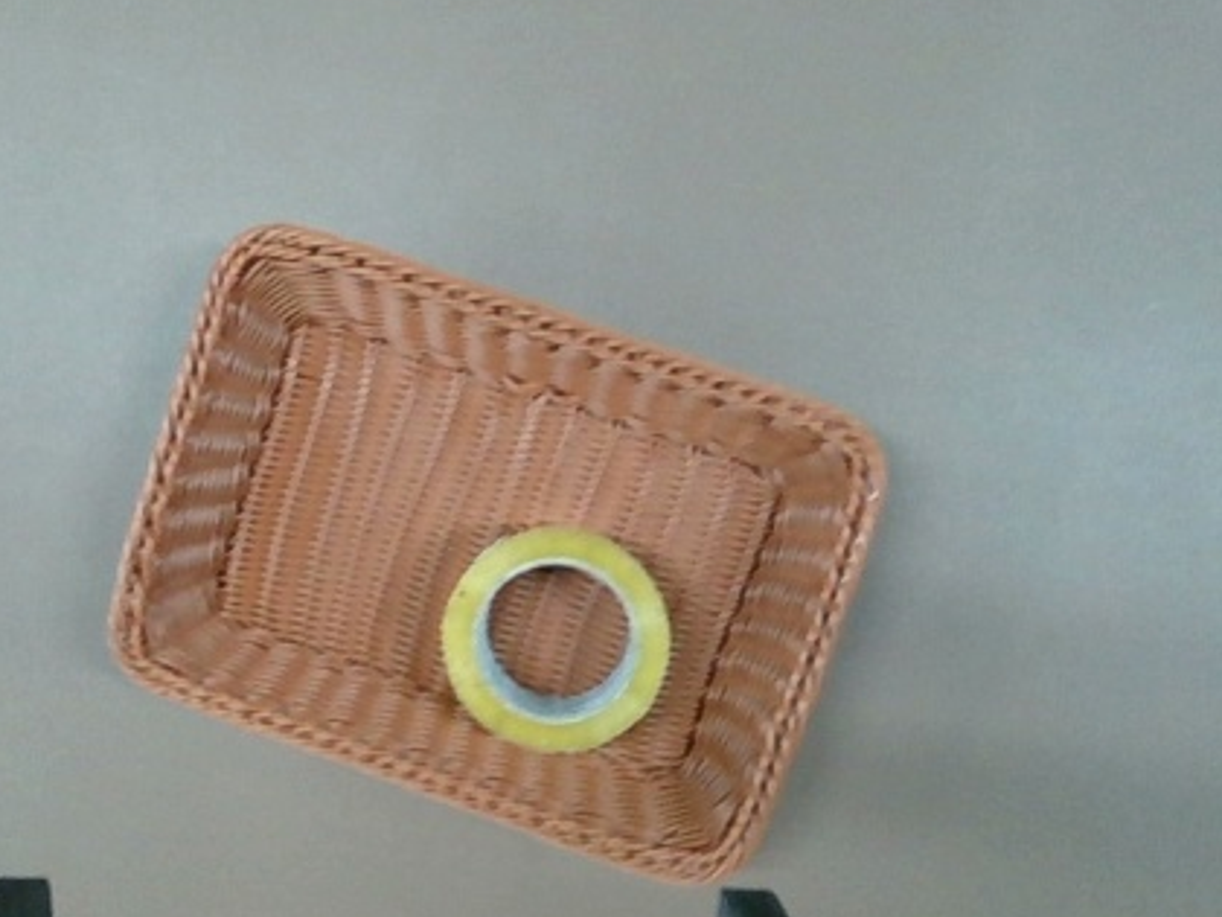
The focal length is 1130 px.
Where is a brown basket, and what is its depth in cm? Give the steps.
Pixel: (379, 411)
Edges: (162, 441), (822, 668)
Size in the image = √((822 - 162)² + (668 - 441)²) = 698 px
Actual size ≈ 34.4 cm
Distance = focal length × actual size / size in the image = 1130 × 34.4 / 698 = 55.7 cm
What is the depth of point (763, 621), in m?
0.584
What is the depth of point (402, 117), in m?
0.608
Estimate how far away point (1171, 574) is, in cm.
59.1
